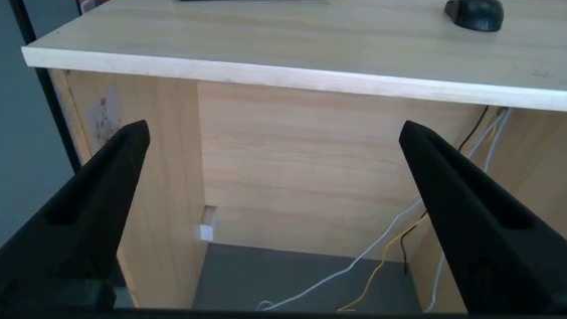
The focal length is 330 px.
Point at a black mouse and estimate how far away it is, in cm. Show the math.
Position in the image: (473, 10)
Edges: (446, 4), (503, 18)
Apparent size = sqrt((503 - 446)^2 + (18 - 4)^2) = 59 px
True size: about 6.6 cm
Depth = focal length * true size / apparent size = 330 * 6.6 / 59 = 36.9 cm
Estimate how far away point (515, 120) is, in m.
0.701
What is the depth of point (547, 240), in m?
0.076
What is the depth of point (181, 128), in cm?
71.0
